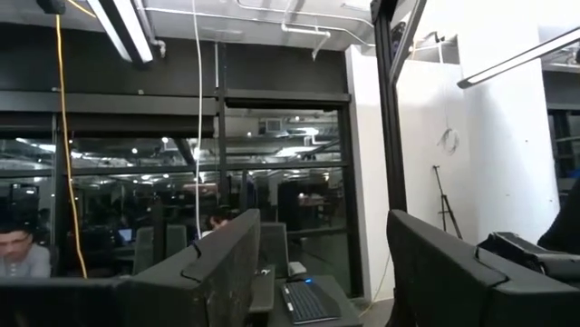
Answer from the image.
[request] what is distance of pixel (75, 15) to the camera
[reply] Roughly 2.90 meters from the viewpoint.
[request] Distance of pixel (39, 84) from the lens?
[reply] The camera is 2.81 meters from pixel (39, 84).
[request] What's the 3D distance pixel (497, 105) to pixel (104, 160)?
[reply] My estimate is 3.98 meters.
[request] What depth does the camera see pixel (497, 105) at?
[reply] About 2.68 meters from the camera.
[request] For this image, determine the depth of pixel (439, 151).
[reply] Somewhere near 3.18 meters.
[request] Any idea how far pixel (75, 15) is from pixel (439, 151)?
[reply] Close to 4.01 meters.
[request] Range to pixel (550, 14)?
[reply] Pixel (550, 14) sits about 2.32 meters away.
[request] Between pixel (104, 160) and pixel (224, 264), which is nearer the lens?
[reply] Pixel (224, 264) sits closer.
